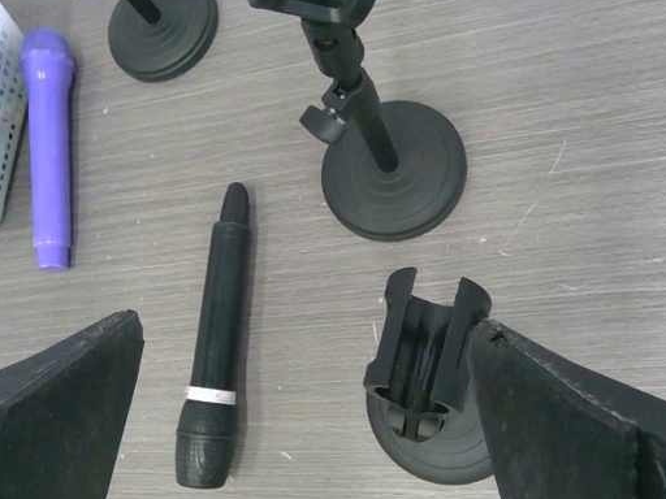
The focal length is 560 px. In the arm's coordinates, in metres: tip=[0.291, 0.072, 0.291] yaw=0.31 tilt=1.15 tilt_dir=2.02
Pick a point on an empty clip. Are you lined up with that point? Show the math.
Empty clip: pixel (426, 356)
Spot straight below the gripper: (421, 379)
Error right in the image ≈ 0.024 m
Error up in the image ≈ -0.001 m
Image right, in the arm's axes = (cos(yaw), sin(yaw)) = (cos(0.31), sin(0.31)) = (0.952, 0.305)
Image up, in the arm's axes = (-sin(yaw), cos(yaw)) = (-0.305, 0.952)
Move = error right × image right + error up × image up = 0.024 × (0.952, 0.305) + (-0.001) × (-0.305, 0.952) = (0.023, 0.006) m
Target = tip + move = (0.291, 0.072) + (0.023, 0.006) = (0.314, 0.078) m
Distance to move = √(0.023² + 0.006²) = 0.024 m
Lined up (within 0.02 m)? 0.024 ≥ 0.02, so no
